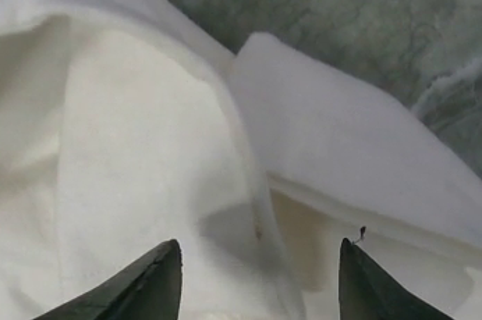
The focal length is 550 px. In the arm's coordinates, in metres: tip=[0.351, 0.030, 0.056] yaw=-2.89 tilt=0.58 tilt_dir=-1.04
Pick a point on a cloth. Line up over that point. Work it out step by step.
Cloth: at (57, 128)
Where the gripper would land: (264, 245)
Error right in the picture ≈ -0.077 m
Error up in the picture ≈ 0.026 m
Picture right, in the arm's axes = (cos(yaw), sin(yaw)) = (cos(-2.89), sin(-2.89)) = (-0.969, -0.249)
Picture up, in the arm's axes = (-sin(yaw), cos(yaw)) = (0.249, -0.969)
Move = error right · picture right + error up · picture up = -0.077 · (-0.969, -0.249) + 0.026 · (0.249, -0.969) = (0.081, -0.006) m
Target = tip + move = (0.351, 0.030) + (0.081, -0.006) = (0.432, 0.024) m
Length of the move = √(0.081² + (-0.006)²) = 0.081 m
Lined up before moving (within 0.02 m)? 0.081 ≥ 0.02, so no
